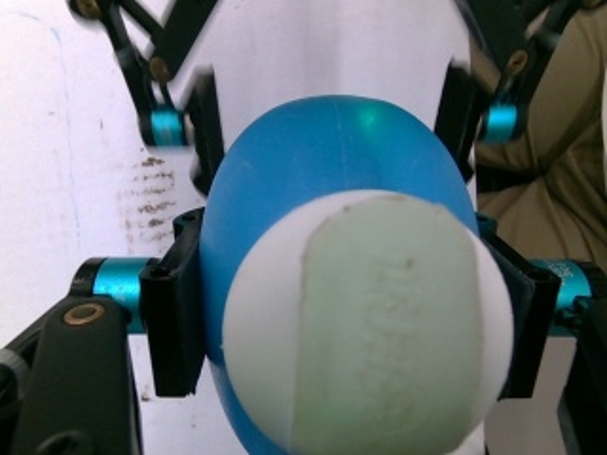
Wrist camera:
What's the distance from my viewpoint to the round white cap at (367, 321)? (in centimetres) 6.0 centimetres.
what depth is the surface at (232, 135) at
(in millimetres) 304 millimetres.
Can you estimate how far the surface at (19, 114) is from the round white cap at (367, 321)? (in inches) 13.5 inches.
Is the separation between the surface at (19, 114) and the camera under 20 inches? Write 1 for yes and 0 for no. 1
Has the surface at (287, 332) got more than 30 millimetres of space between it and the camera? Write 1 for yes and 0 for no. 1
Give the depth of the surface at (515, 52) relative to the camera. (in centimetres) 12.0 centimetres.
